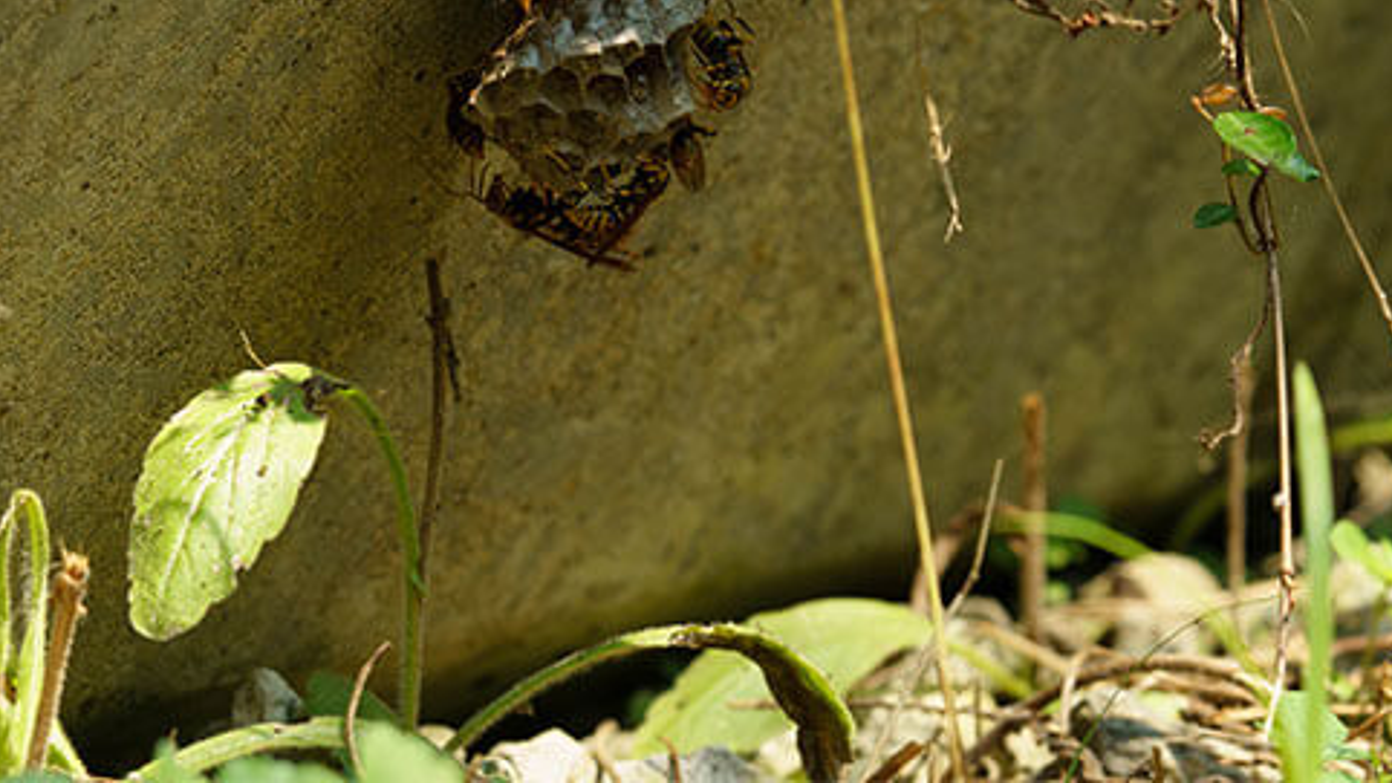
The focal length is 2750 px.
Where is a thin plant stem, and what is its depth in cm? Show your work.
Pixel: (1283, 472)
Edges: (1266, 206), (1272, 720)
Size in the image = sqrt((1272 - 1266)^2 + (720 - 206)^2) = 514 px
Real size: about 6.8 cm
Depth = focal length * real size / size in the image = 2750 * 6.8 / 514 = 36.4 cm
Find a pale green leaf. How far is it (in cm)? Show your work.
Pixel: (220, 492)
Edges: (137, 628), (296, 365)
Size in the image = sqrt((296 - 137)^2 + (628 - 365)^2) = 307 px
Real size: about 3.7 cm
Depth = focal length * real size / size in the image = 2750 * 3.7 / 307 = 33.1 cm
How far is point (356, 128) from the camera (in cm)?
36.7
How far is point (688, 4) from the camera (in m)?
0.35
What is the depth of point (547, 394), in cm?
42.0
